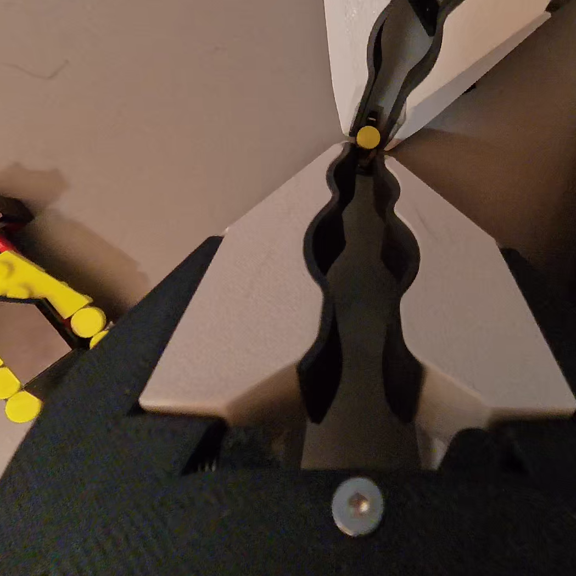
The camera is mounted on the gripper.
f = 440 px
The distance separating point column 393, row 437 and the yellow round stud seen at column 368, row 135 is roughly 10 cm.
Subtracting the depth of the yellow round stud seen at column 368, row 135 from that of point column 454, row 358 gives -7 cm.
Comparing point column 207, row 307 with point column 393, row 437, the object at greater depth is point column 393, row 437.
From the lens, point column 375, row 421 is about 15 cm away.
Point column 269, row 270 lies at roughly 9 cm from the camera.
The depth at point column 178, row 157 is 15 cm.
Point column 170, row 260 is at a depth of 15 cm.
